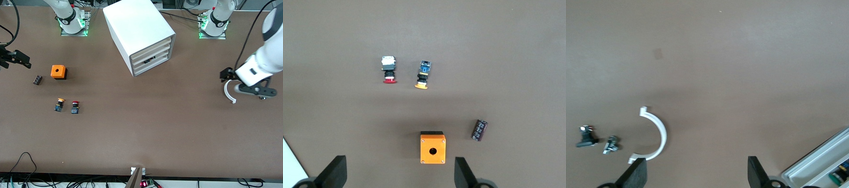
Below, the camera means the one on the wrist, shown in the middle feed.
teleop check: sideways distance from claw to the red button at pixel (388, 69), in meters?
About 0.060 m to the left, I think.
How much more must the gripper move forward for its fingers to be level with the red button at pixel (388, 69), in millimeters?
383 mm or so.
